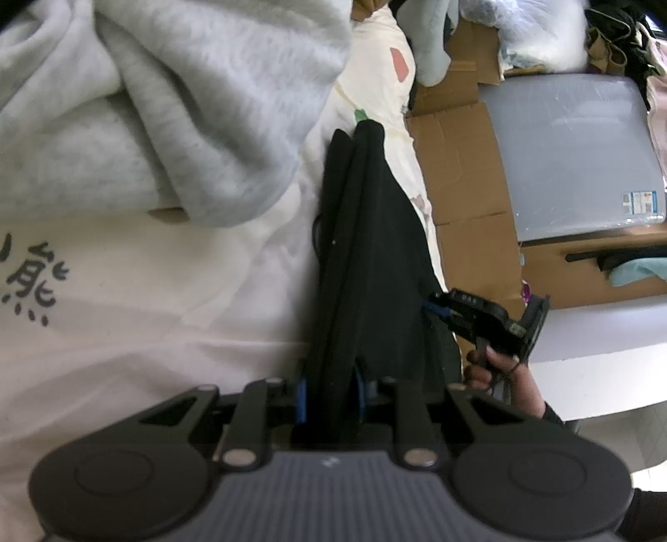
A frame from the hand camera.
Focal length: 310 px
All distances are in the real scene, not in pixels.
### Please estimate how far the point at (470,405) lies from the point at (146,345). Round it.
approximately 11 cm

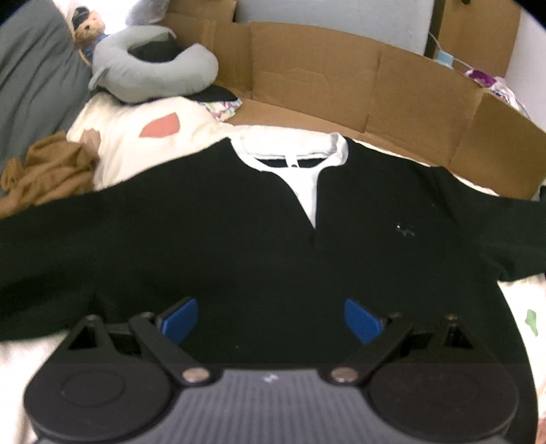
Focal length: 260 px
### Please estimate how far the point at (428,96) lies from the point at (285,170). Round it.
approximately 34 cm

